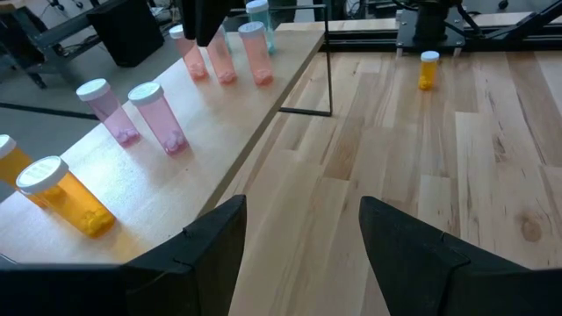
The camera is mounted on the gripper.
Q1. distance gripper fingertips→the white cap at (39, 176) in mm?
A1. 168 millimeters

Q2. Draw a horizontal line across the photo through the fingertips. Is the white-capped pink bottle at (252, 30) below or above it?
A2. above

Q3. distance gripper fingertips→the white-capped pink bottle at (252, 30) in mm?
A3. 254 millimeters

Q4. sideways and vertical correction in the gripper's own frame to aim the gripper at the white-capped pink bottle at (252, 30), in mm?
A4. 43 millimeters left, then 83 millimeters up

